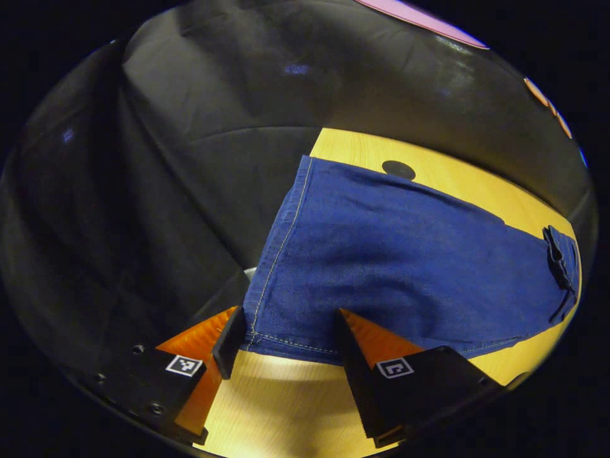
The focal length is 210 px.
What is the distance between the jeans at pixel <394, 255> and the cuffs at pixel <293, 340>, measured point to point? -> 11.0 centimetres
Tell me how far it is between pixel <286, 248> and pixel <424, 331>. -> 13.9 centimetres
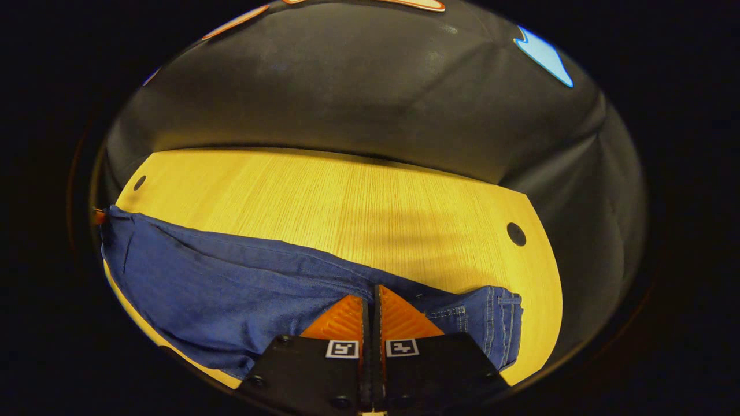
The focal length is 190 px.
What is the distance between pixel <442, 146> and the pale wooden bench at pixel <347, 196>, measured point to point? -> 18.0 centimetres
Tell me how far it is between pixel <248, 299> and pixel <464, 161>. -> 39.3 centimetres
